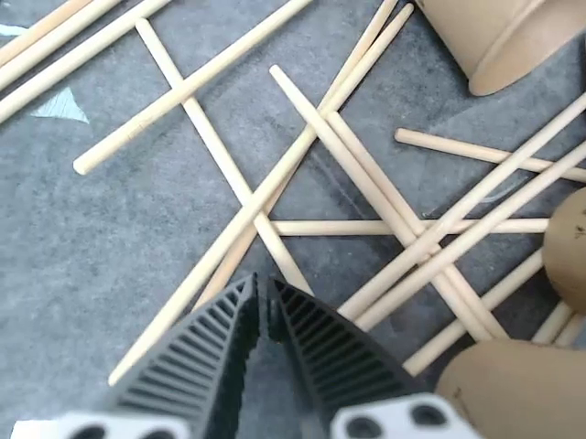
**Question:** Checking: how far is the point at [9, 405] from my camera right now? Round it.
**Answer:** 5 inches

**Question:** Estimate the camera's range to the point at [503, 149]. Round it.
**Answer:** 7 inches

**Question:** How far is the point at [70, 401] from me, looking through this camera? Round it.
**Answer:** 5 inches

